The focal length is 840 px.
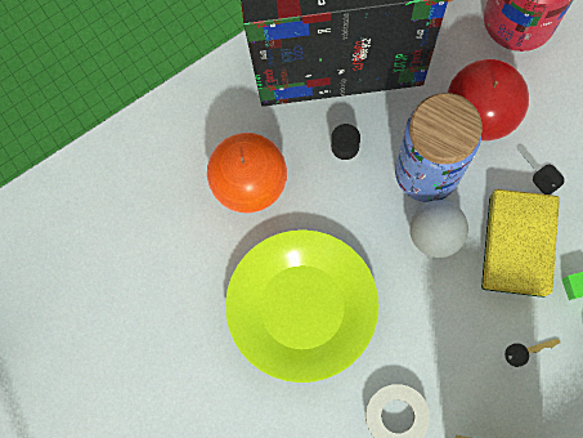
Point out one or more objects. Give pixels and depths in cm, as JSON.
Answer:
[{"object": "plate", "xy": [301, 305], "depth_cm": 84.2}, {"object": "key", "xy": [543, 174], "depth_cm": 86.3}]

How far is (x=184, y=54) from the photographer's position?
1684 millimetres

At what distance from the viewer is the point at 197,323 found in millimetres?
846

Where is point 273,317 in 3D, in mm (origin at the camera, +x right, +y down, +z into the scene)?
(-18, 99, 841)

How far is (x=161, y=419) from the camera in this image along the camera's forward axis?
2.712ft

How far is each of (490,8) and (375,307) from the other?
1.070 feet

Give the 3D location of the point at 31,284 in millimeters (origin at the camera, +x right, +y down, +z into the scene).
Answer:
(-268, 67, 863)

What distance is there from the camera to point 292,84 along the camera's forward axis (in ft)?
2.774

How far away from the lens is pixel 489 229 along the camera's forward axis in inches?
32.87

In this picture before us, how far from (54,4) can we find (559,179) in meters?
1.211

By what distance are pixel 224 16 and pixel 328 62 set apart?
947 mm

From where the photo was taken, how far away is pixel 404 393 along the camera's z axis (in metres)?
0.804

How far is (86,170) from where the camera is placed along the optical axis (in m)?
0.888

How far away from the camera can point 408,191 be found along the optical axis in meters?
0.847
